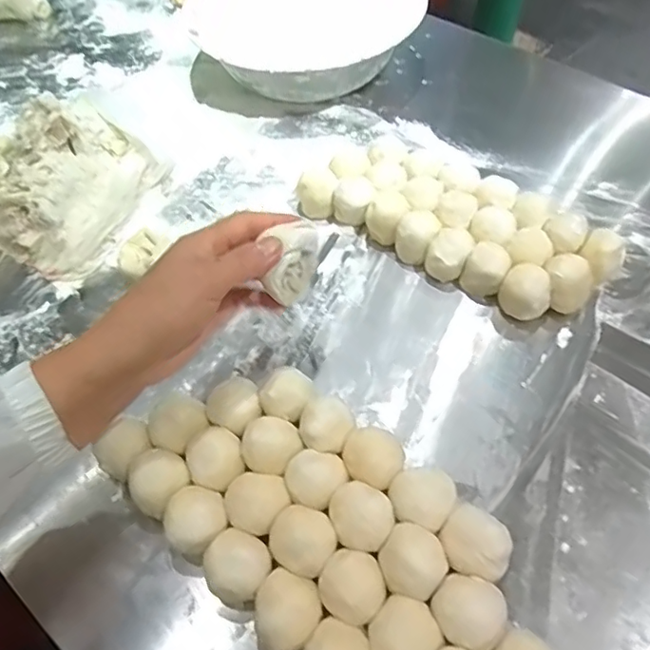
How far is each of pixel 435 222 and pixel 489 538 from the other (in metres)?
0.29

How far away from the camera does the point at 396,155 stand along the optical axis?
23.21 inches

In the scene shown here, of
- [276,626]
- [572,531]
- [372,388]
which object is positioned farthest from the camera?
[372,388]

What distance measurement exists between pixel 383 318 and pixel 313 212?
0.449 ft

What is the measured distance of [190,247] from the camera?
0.37 metres

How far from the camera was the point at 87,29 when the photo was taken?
2.679 feet

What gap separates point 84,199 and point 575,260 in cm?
47.4

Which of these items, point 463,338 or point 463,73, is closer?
point 463,338

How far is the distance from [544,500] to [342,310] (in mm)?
230

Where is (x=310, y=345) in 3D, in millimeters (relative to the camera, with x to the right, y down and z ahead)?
(-13, 18, 511)

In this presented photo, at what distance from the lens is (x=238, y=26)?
28.41 inches

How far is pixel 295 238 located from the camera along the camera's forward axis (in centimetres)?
39.5

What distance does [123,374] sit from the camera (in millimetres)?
358

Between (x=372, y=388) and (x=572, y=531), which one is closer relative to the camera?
(x=572, y=531)

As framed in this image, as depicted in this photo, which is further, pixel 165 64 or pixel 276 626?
pixel 165 64

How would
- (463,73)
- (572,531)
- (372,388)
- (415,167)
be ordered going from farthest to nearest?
(463,73), (415,167), (372,388), (572,531)

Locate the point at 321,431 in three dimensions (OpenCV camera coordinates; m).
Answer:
(-0.002, 0.077, 0.419)

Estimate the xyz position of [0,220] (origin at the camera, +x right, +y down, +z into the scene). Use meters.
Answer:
(-0.327, -0.105, 0.582)

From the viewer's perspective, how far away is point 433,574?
370 millimetres

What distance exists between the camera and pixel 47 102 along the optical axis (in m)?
0.56

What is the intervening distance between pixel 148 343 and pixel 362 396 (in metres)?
0.19

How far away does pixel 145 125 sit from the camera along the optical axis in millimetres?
640

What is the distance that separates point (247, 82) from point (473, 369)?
16.89 inches
